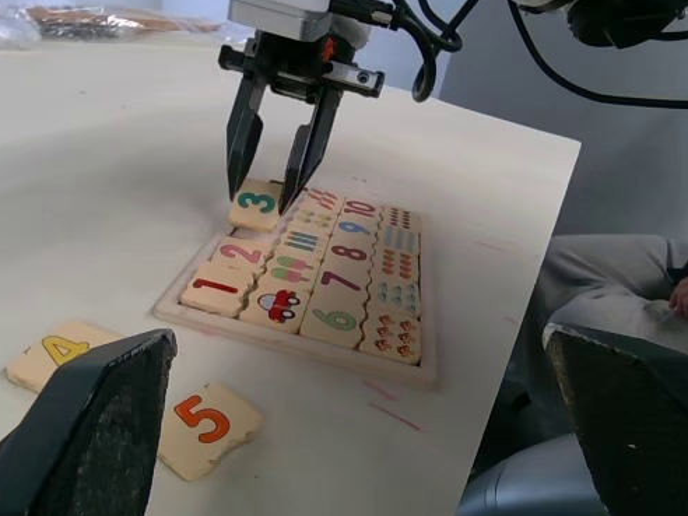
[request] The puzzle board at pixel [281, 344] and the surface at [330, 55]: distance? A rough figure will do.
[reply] Looks like 17 centimeters.
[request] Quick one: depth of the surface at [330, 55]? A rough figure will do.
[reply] Depth: 32 centimeters.
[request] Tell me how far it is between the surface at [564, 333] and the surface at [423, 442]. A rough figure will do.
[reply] Approximately 12 centimeters.
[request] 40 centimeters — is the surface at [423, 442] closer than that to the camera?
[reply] yep
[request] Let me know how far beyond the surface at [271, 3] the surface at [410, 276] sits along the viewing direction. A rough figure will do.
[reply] Looks like 6 centimeters.
